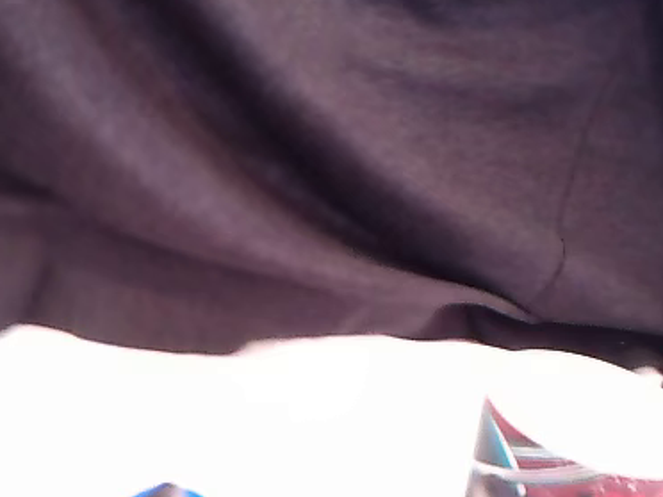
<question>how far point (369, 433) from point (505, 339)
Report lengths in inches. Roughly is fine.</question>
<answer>6 inches</answer>
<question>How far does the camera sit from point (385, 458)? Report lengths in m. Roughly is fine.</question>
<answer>0.40 meters</answer>
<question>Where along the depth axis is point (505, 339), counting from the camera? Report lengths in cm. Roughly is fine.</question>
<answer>51 centimeters</answer>
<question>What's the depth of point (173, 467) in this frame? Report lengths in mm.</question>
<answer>359 millimeters</answer>
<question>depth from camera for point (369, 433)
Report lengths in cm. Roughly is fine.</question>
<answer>41 centimeters</answer>
